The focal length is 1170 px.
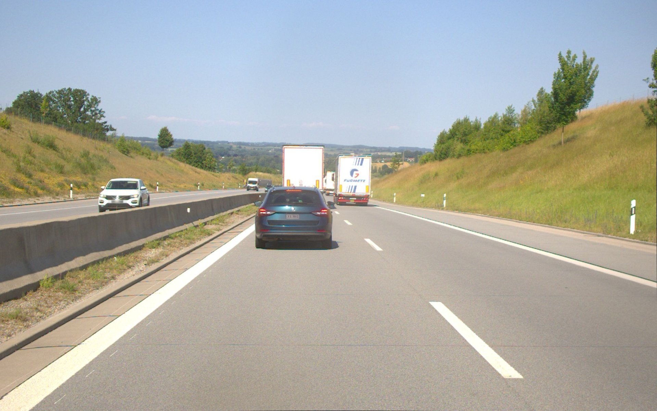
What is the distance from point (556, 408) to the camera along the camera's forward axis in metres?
8.01

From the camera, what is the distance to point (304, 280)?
1833 cm

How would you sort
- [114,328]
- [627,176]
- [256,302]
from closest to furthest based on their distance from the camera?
[114,328] < [256,302] < [627,176]

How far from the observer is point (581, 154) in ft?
247

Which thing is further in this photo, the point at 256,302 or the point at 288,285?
the point at 288,285

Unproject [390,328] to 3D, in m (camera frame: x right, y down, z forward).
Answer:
(0.68, 1.34, 12.43)

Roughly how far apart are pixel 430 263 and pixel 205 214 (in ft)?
55.0

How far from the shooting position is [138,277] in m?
18.6

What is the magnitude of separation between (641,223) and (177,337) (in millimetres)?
26969

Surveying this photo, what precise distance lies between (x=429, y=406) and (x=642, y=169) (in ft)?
151

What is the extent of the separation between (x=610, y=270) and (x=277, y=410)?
47.3 ft

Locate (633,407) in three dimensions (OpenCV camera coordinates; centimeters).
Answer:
(212, 141, 812)

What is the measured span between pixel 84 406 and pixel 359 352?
328cm

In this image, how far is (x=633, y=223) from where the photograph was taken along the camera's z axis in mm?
39646

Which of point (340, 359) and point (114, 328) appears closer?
point (340, 359)

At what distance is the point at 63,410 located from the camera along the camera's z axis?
7823mm

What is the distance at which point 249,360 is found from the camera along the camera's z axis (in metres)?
10.1

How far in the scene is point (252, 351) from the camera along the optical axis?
10.8 m

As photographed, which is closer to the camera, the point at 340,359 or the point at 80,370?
the point at 80,370

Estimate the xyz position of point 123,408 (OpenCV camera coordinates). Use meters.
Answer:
(-1.37, 1.39, 7.92)

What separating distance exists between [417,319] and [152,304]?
11.2ft

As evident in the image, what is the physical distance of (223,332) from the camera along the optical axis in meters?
12.0

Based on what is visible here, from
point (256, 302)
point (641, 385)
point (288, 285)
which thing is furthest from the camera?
point (288, 285)
